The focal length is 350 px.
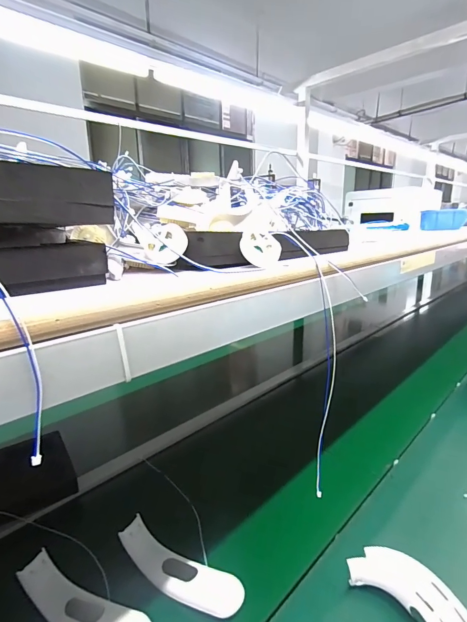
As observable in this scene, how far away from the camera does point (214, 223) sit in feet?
1.278

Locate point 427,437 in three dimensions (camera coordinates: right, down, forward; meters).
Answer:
(0.458, 0.300, 0.820)

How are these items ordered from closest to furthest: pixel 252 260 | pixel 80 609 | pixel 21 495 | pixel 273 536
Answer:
pixel 252 260 < pixel 80 609 < pixel 273 536 < pixel 21 495

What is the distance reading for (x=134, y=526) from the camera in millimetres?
539

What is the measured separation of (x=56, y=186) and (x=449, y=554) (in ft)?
2.376

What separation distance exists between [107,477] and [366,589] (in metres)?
0.503

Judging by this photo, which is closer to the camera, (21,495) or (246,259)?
(246,259)

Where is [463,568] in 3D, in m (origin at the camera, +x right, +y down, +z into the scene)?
(0.346, 0.388, 0.523)

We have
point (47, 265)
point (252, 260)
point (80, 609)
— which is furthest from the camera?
point (80, 609)

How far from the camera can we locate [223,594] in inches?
18.36

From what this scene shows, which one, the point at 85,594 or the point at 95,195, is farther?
the point at 85,594

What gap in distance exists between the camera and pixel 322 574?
50.2 cm

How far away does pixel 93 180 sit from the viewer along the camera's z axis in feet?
0.878

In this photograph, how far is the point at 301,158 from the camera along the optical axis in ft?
5.697

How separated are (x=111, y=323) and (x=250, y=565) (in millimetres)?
471

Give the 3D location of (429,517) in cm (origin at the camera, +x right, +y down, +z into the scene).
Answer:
(33.5, 35.4, 59.4)

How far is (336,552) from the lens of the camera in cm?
53.6

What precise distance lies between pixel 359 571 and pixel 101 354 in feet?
1.592

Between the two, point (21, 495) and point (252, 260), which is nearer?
point (252, 260)

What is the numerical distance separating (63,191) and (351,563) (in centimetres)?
57.5

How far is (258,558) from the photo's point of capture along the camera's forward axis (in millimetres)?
519

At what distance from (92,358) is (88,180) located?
13.9cm

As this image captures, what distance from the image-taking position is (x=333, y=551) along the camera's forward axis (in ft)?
1.769
